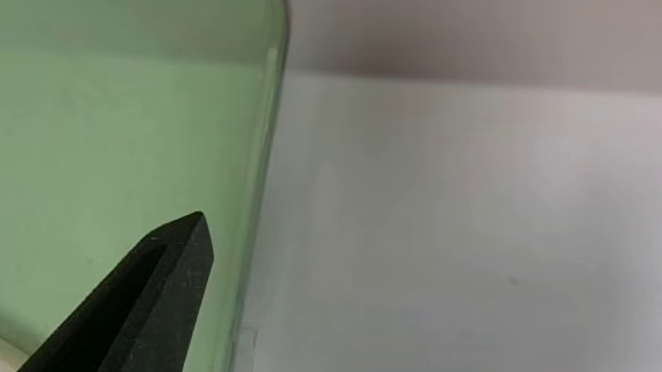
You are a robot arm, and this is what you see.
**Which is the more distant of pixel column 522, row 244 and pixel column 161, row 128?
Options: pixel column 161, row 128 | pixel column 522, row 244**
pixel column 161, row 128

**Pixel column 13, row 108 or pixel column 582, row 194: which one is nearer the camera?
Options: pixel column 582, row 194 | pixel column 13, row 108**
pixel column 582, row 194

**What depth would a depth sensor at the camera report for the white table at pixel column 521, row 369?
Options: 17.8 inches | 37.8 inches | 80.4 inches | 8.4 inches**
8.4 inches

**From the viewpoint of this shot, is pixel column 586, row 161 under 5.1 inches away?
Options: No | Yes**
No

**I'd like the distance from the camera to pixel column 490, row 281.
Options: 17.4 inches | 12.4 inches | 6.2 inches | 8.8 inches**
8.8 inches

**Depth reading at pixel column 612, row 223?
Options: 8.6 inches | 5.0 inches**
8.6 inches

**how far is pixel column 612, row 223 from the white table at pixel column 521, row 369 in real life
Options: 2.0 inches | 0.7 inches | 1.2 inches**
2.0 inches

